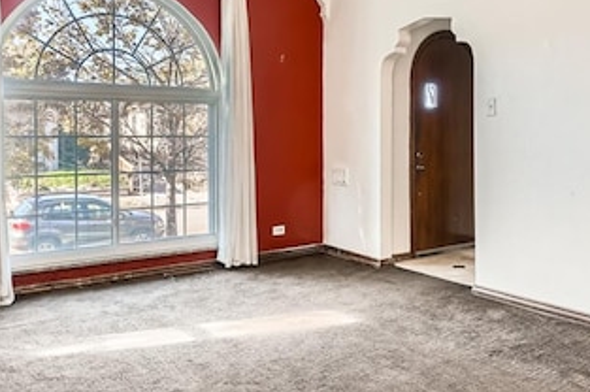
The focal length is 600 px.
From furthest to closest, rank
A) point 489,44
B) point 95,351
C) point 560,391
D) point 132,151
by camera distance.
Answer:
point 132,151 → point 489,44 → point 95,351 → point 560,391

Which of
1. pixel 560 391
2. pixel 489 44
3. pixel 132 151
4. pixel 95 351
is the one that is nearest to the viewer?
pixel 560 391

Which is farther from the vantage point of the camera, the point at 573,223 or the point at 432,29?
the point at 432,29

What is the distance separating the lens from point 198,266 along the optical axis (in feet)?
18.5

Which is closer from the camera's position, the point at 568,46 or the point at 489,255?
the point at 568,46

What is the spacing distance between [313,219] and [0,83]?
3130mm

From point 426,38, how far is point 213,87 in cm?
208

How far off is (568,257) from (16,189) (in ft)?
13.5

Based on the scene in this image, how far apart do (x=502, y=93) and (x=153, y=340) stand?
2.95 meters

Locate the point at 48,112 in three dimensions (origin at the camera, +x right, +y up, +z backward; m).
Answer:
(-1.96, 0.69, -4.94)

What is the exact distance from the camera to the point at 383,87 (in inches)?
219

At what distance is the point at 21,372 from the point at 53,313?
3.61 feet

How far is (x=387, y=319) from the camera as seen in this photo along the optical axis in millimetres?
4084

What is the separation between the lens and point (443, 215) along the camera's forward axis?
6.20 metres

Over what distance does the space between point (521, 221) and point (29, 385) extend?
325cm

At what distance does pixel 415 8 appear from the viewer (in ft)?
16.7

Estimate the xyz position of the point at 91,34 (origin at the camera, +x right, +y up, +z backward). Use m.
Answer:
(-1.68, 1.35, -5.05)

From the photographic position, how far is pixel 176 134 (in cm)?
553

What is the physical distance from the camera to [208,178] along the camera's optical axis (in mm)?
5746

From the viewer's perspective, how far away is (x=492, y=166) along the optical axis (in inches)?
176

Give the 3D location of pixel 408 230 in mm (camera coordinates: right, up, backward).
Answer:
(1127, -332, -5894)

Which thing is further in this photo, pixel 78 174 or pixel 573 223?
pixel 78 174

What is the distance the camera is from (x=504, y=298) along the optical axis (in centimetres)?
445
